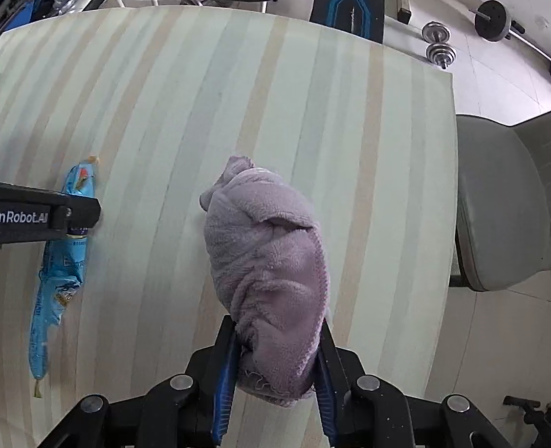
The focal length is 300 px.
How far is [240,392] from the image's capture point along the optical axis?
0.17 metres

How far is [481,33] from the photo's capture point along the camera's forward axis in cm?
125.5

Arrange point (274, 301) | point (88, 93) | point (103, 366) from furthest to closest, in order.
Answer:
1. point (88, 93)
2. point (103, 366)
3. point (274, 301)

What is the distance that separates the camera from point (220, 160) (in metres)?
0.20

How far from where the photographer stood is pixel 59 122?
194 mm

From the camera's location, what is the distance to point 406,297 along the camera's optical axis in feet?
0.64

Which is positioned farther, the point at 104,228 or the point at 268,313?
the point at 104,228

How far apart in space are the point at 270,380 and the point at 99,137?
0.678ft

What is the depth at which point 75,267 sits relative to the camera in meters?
0.17

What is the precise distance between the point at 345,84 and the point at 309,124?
0.171ft

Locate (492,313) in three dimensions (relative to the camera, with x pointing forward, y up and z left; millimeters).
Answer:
(984, -356, -915)

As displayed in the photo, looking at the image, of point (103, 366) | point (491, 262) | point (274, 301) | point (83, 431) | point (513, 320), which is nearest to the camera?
point (83, 431)

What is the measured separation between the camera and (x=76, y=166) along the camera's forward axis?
0.18 m

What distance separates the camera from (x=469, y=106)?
1.12 m

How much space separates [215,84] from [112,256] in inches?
5.74

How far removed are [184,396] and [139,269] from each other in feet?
0.44

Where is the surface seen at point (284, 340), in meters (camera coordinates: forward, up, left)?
(0.090, -0.036, -0.003)

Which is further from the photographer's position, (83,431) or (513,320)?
(513,320)

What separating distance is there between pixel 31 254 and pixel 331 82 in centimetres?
27.1

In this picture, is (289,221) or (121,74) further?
(121,74)

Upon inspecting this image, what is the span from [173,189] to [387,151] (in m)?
0.16

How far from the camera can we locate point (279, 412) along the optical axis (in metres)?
0.17

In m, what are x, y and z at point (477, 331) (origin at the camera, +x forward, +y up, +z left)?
(0.964, -0.420, -0.829)
